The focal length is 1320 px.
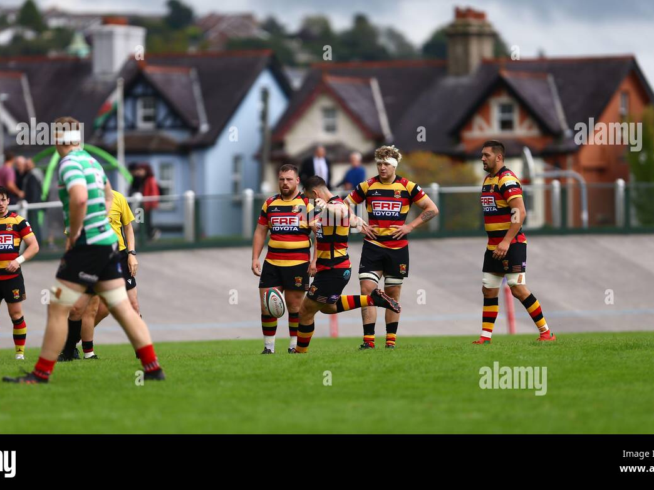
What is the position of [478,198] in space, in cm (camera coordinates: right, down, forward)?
(369, -113, 3209)

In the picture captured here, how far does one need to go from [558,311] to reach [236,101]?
87.8ft

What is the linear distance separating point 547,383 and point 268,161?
140ft

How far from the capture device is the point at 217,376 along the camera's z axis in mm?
11282

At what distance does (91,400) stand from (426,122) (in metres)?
43.1

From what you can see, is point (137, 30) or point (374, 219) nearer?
point (374, 219)

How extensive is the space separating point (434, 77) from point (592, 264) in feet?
80.7

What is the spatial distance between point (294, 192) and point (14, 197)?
14599 mm

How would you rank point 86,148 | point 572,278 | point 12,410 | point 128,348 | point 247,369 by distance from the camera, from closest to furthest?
1. point 12,410
2. point 247,369
3. point 128,348
4. point 572,278
5. point 86,148

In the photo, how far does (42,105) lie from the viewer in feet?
180

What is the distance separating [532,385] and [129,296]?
16.5ft

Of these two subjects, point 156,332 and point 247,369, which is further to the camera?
point 156,332

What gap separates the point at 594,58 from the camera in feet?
169

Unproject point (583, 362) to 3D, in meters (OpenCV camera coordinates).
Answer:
(2.30, 1.05, 11.85)

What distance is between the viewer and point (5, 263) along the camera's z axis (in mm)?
14761

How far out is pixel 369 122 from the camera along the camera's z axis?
52.2m

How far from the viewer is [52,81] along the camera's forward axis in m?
56.1

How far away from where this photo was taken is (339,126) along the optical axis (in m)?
52.5

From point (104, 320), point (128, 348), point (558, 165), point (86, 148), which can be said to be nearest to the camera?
point (128, 348)

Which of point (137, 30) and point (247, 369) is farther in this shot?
point (137, 30)

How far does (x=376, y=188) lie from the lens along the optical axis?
13953 millimetres

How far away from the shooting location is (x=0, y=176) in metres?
26.4

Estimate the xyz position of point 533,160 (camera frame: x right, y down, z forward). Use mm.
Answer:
(7621, -3122, 48743)
